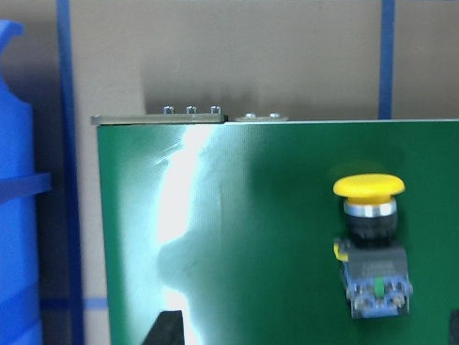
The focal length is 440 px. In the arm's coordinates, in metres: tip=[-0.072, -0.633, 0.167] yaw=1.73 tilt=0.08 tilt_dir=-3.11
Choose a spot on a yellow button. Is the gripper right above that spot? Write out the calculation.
Yellow button: pixel (369, 188)
Spot straight below the gripper: (306, 249)
Offset right in the image ≈ 0.038 m
Offset up in the image ≈ 0.039 m
Image right, in the arm's axes = (cos(yaw), sin(yaw)) = (cos(1.73), sin(1.73)) = (-0.159, 0.987)
Image up, in the arm's axes = (-sin(yaw), cos(yaw)) = (-0.987, -0.159)
Move = offset right × image right + offset up × image up = 0.038 × (-0.159, 0.987) + 0.039 × (-0.987, -0.159) = (-0.045, 0.031) m
New position = tip + move = (-0.072, -0.633) + (-0.045, 0.031) = (-0.117, -0.602) m
Distance to move = √((-0.045)² + 0.031²) = 0.055 m
Lined up (within 0.02 m)? 0.055 ≥ 0.02, so no
